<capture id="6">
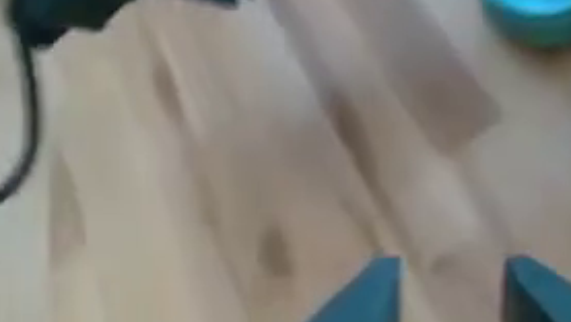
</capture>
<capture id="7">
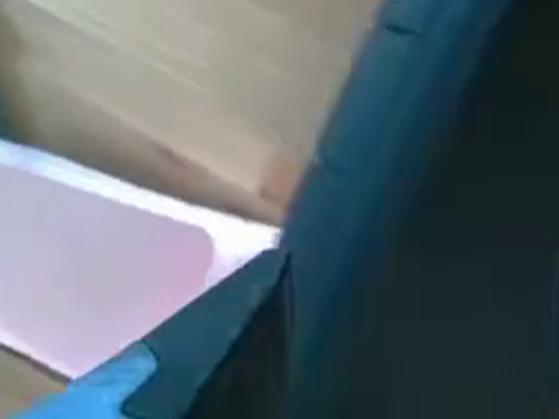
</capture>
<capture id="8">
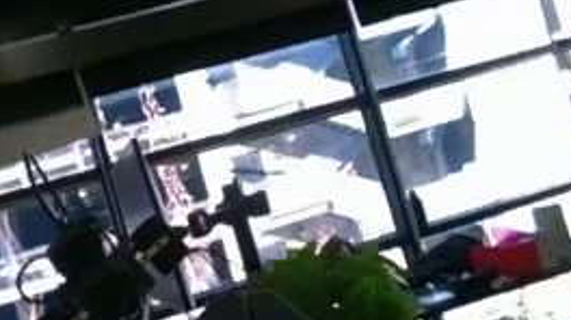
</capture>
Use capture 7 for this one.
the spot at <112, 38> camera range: 34.9 centimetres
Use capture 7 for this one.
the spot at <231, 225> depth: 31.7 centimetres
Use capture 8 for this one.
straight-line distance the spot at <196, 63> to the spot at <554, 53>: 204.6 centimetres
